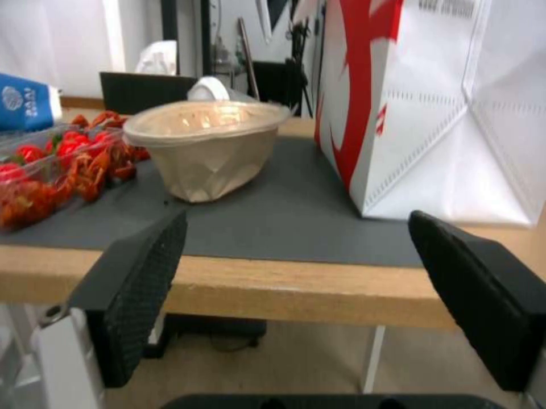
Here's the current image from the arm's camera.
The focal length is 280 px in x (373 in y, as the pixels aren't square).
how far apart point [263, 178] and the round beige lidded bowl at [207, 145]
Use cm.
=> About 11.9cm, straight-line.
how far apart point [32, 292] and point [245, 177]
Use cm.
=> About 20.1cm, straight-line.
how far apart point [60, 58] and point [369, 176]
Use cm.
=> About 88.5cm, straight-line.
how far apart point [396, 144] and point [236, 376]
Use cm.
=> About 99.1cm, straight-line.
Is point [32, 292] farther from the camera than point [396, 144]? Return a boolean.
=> False
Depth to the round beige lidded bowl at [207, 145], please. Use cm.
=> It's 25.8cm away.
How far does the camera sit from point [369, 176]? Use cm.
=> Estimated at 26.5cm.
